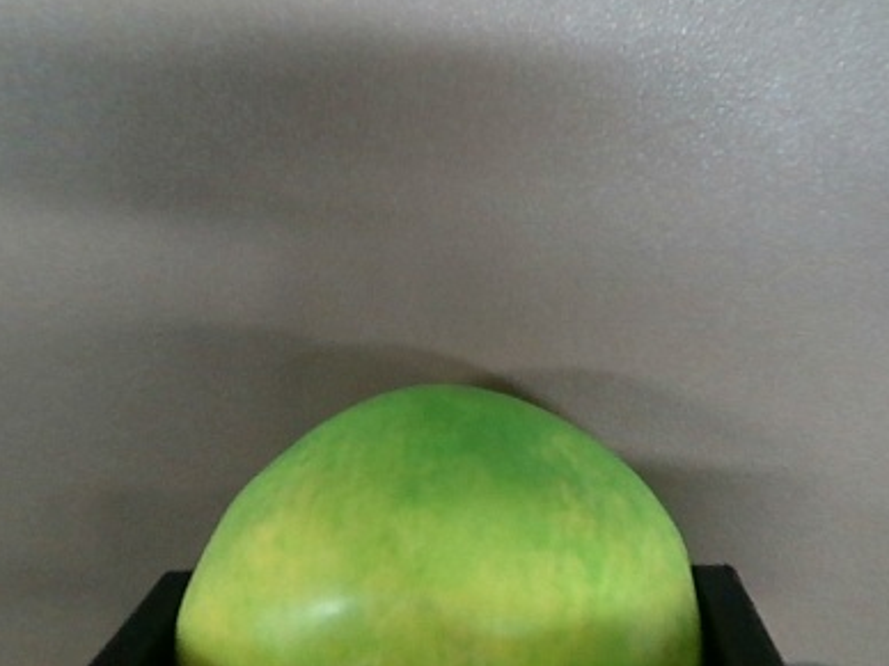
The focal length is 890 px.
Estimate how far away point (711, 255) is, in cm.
15.7
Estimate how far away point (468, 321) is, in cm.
16.0
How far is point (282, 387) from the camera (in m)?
0.163
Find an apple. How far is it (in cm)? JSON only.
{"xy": [441, 609], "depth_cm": 11.2}
